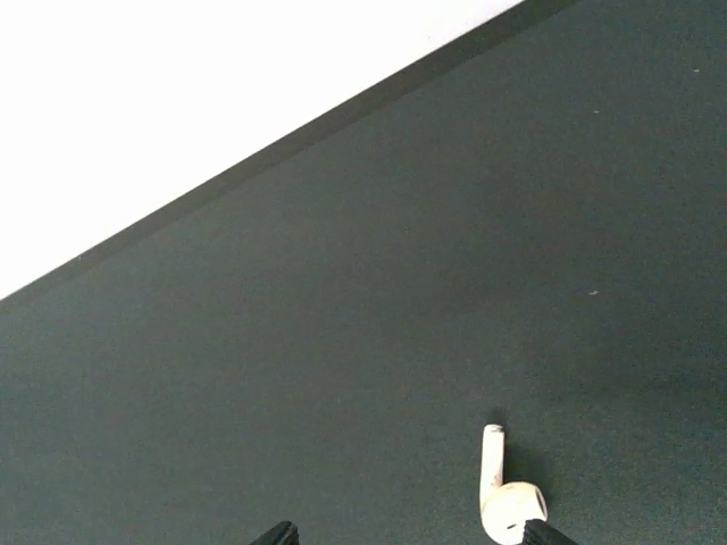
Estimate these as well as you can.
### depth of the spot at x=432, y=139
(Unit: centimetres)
~19.5 cm

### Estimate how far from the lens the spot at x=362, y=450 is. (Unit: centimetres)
~17.7 cm

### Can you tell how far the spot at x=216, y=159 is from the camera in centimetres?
~25.9 cm

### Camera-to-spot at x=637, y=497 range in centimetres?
~12.7 cm

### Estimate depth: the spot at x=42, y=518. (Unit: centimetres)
~27.4 cm

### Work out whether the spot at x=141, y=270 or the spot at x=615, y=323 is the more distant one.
The spot at x=141, y=270

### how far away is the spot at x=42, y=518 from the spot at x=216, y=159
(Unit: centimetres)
~21.5 cm

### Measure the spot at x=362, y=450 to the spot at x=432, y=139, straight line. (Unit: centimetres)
~12.2 cm

